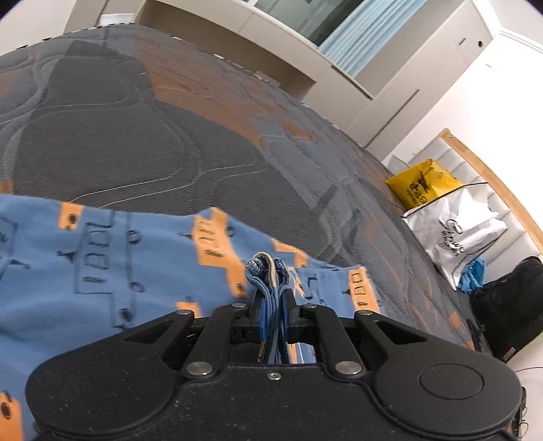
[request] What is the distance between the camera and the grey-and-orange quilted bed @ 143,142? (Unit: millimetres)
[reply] 260
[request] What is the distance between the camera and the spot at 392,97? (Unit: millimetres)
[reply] 1714
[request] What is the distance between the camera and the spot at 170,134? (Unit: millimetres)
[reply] 307
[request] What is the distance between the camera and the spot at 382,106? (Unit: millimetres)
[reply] 1768
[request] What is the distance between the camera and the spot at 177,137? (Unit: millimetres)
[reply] 312
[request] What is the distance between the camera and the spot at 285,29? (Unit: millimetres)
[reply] 1253
